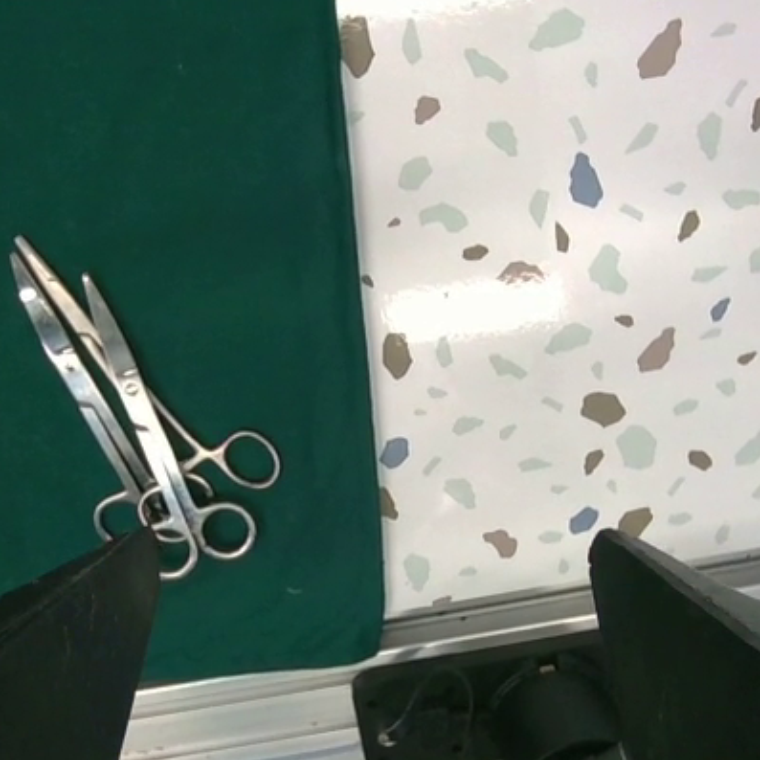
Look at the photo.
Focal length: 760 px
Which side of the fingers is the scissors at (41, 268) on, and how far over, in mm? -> left by 132 millimeters
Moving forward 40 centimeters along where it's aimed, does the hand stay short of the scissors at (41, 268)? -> no
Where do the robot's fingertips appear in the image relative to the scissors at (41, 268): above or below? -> below
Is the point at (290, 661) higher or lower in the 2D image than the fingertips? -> lower
